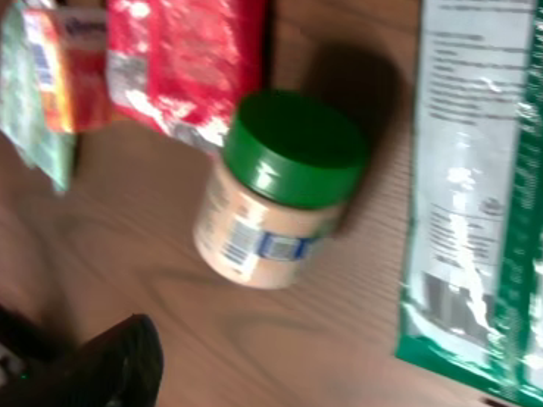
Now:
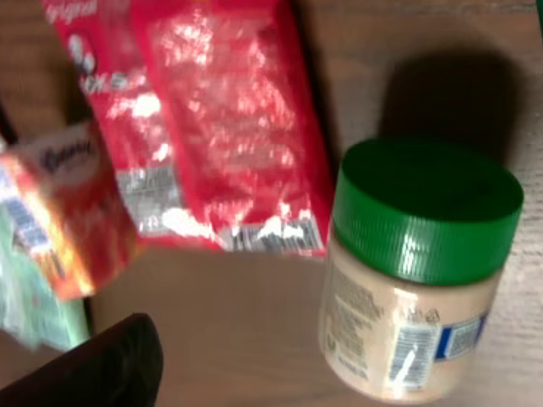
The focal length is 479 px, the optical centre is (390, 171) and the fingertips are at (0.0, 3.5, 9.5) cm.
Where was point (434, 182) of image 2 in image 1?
[300, 133]
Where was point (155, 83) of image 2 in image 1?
out of view
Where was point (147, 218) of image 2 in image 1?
[119, 90]
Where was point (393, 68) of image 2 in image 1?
[320, 45]
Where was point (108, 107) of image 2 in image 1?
[115, 2]
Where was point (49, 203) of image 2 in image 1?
[62, 58]
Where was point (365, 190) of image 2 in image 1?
[243, 120]
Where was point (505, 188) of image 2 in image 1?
[350, 152]
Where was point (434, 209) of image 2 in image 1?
[285, 148]
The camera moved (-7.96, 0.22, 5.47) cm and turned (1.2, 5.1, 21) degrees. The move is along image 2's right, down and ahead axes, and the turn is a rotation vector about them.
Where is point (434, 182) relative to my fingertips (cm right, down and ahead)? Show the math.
In image 1: (300, 133)
Lens distortion: small
Without the rotation = (300, 133) rotated by (-1.2, -5.1, -21) degrees = (250, 185)
Shift in x = 250 − 434 = -184 px
Pixels from centre = 250 − 390 = -140 px
Depth = (focal length × move right − pixels from centre × move ahead) / shift = (479 × (-7.96) − (-140) × 5.47) / (-184) = (-3812.84 − (-765.8)) / (-184) = -3047.04 / (-184) = 16.6 cm
Right of the camera = (x − centre x) × depth / focal length = (434 − 390) × 16.6 / 479 = 1.5 cm
Down from the camera = (y − centre y) × depth / focal length = (182 − 171) × 16.6 / 479 = 0.4 cm
From the fingertips = (right, down, depth) − fingertips = (1.5, 0.4, 16.6) − (0.0, 3.5, 9.5) = (1.5, -3.1, 7.1) cm
Between the fingers? no
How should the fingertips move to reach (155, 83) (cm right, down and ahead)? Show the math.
In image 1: out of view, so can't triangulate
Estimated depth ≈ 17.9 cm
Right of the camera = (x − centre x) × depth / focal length = (155 − 390) × 17.9 / 479 = -8.8 cm
Down from the camera = (y − centre y) × depth / focal length = (83 − 171) × 17.9 / 479 = -3.3 cm
From the fingertips = (right, down, depth) − fingertips = (-8.8, -3.3, 17.9) − (0.0, 3.5, 9.5) = (-8.8, -6.8, 8.4) cm
Between the fingers? no
